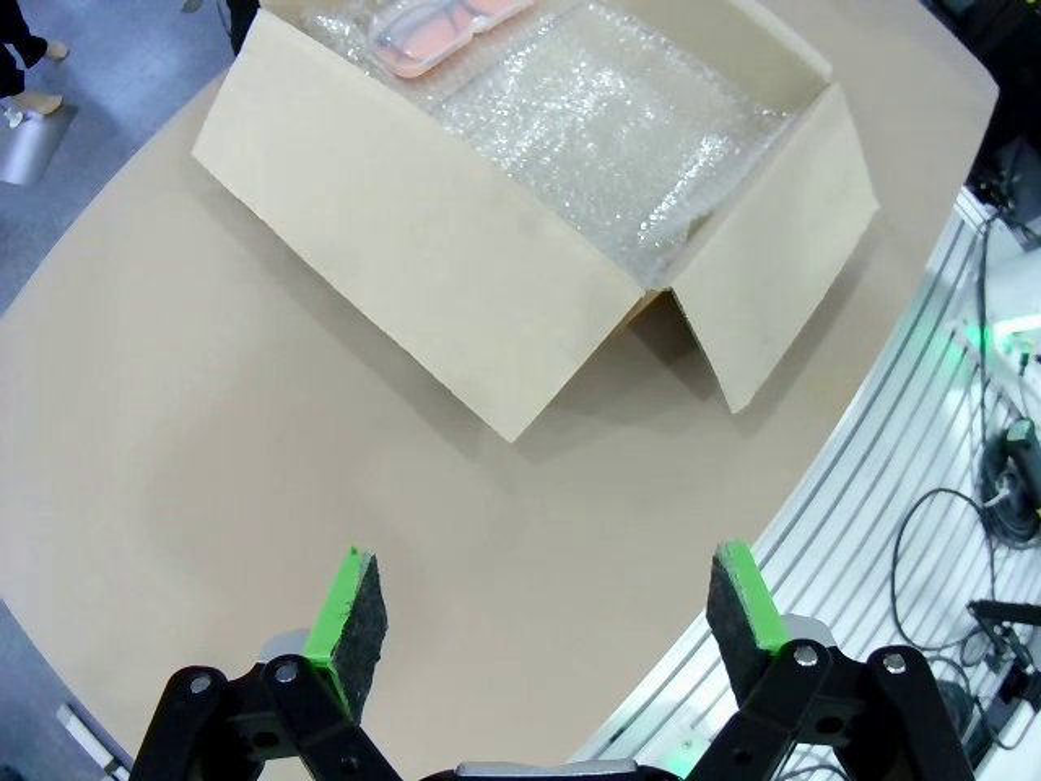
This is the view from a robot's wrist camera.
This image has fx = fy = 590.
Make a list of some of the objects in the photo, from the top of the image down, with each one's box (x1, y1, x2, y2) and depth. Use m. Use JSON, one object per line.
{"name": "cardboard box", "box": [194, 0, 877, 441], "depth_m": 0.346}
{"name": "clear bubble wrap", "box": [304, 0, 791, 288], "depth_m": 0.432}

